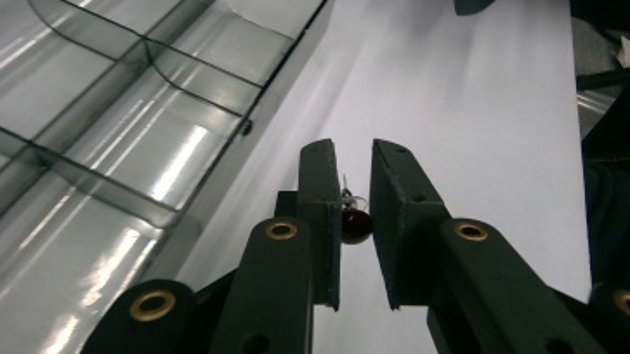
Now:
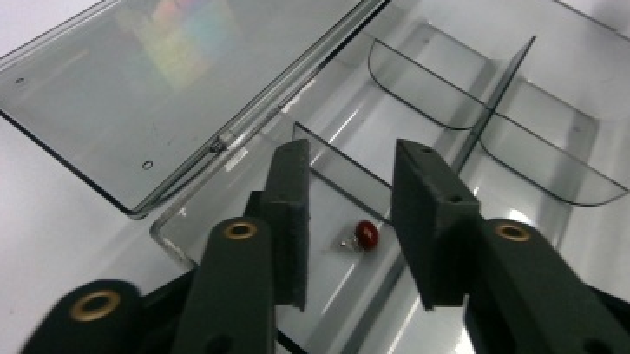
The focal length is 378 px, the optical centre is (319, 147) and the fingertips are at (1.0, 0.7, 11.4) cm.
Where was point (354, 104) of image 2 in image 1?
[23, 61]
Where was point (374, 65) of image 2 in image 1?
[55, 20]
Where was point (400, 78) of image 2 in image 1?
[86, 29]
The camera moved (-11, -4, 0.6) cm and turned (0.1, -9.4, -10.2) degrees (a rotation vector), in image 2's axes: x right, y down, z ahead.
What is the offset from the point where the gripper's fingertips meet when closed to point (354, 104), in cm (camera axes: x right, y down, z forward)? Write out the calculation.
Match in image 1: (23, 61)
Lens distortion: small
With the camera's turn undone = (23, 61) rotated by (-0.1, 9.4, 10.2) degrees = (129, 29)
Parallax in x = 129 − 354 = -225 px
Pixels from centre = 129 − 319 = -190 px
Depth = (focal length × move right − pixels from centre × move ahead) ÷ parallax = (378 × (-11) − (-190) × 0.6) ÷ (-225) = (-4158 − (-114)) ÷ (-225) = -4044 ÷ (-225) = 18.0 cm
Right of the camera = (x − centre x) × depth ÷ focal length = (354 − 319) × 18.0 ÷ 378 = 1.7 cm
Down from the camera = (y − centre y) × depth ÷ focal length = (104 − 147) × 18.0 ÷ 378 = -2.0 cm
From the fingertips = (right, down, depth) − fingertips = (1.7, -2.0, 18.0) − (1.0, 0.7, 11.4) = (0.7, -2.7, 6.6) cm
Would the fingertips close on that exact spot? no
